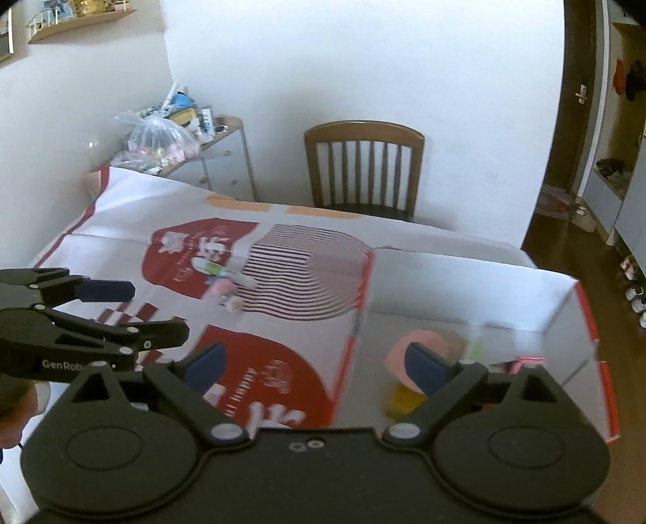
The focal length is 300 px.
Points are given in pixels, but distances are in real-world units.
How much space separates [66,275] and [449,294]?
1.314 feet

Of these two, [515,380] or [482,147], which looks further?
[482,147]

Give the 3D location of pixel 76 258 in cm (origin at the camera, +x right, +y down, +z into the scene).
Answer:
(-60.2, -4.2, 57.6)

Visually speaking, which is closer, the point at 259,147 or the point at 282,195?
the point at 259,147

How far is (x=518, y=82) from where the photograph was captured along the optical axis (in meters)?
0.711

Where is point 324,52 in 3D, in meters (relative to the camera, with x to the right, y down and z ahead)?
(0.028, -0.818, 0.878)

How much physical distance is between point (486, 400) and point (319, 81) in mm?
1179

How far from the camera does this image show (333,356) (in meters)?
0.360

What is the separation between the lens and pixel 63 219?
743 millimetres

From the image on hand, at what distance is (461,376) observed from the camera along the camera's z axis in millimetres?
78

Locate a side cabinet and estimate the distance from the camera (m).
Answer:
[210,161], 1.031 m

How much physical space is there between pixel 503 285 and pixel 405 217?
911mm

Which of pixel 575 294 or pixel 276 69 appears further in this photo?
pixel 276 69

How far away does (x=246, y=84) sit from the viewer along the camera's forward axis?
3.412 feet

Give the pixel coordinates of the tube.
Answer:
(220,271)

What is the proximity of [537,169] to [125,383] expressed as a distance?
4.347ft

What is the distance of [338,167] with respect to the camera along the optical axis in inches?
45.72

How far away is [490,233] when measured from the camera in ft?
3.825

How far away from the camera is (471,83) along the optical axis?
788mm
